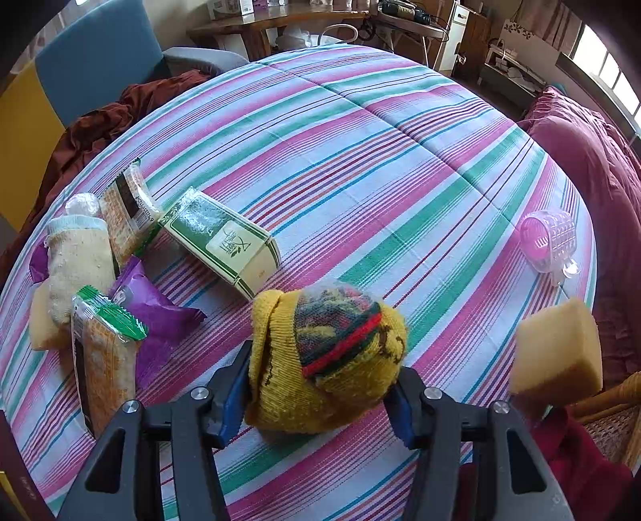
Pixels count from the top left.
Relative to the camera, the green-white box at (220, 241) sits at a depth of 13.0 centimeters.
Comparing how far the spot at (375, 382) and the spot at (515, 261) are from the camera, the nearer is the spot at (375, 382).
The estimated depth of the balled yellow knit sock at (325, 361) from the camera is 8.0 centimeters.
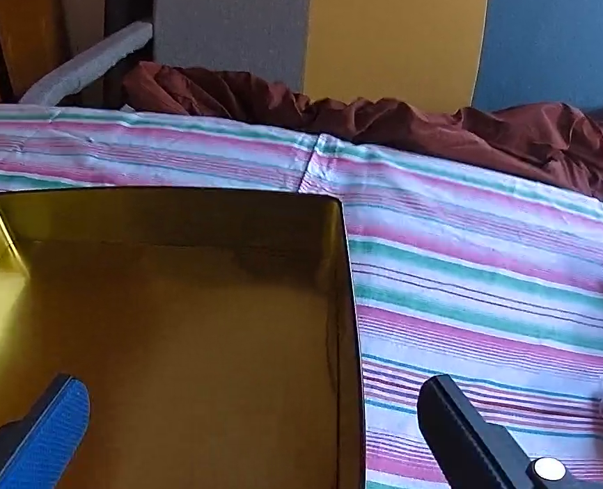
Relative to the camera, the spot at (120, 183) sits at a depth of 37.4 centimeters.
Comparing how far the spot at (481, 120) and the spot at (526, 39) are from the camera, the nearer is the spot at (481, 120).
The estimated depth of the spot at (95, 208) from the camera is 29.2 centimeters.
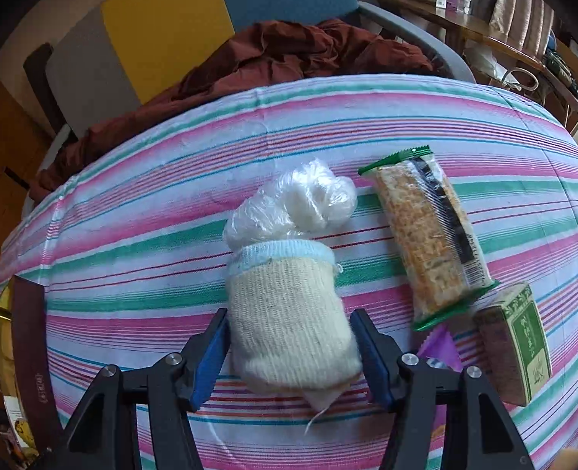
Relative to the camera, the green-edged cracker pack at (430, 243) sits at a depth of 11.0 centimeters.
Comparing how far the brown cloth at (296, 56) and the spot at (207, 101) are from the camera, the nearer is the spot at (207, 101).
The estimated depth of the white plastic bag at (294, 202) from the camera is 11.6 centimeters.
